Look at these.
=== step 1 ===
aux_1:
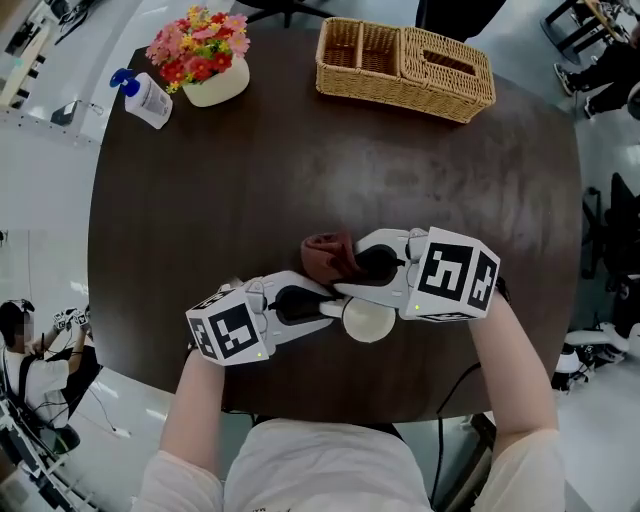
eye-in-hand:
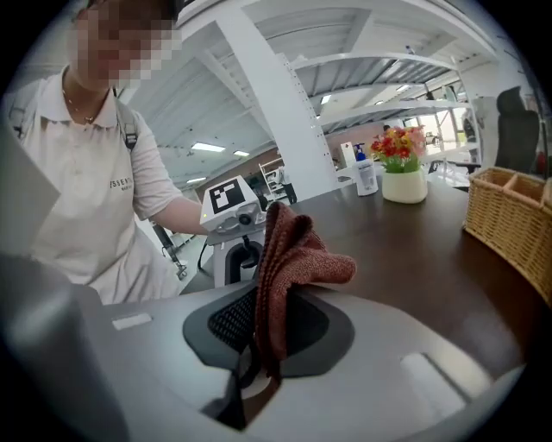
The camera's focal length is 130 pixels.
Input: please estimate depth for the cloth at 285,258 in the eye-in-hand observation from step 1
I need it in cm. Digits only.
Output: 9.1
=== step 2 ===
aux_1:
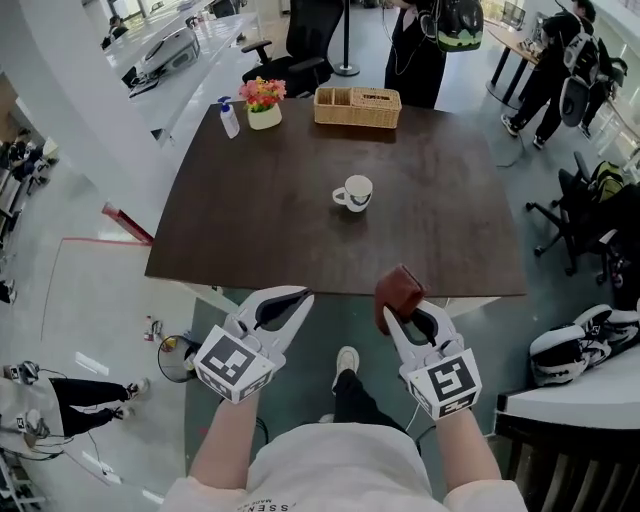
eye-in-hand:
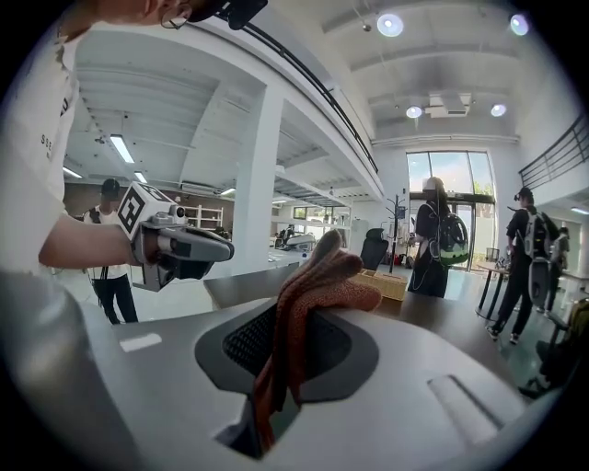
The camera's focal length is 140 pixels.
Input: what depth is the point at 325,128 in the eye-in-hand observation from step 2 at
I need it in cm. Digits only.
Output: 168.9
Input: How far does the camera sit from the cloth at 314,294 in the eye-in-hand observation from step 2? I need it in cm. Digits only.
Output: 8.3
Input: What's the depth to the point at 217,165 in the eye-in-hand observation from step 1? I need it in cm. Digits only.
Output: 437.1
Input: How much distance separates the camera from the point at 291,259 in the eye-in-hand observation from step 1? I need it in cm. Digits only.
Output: 9.1
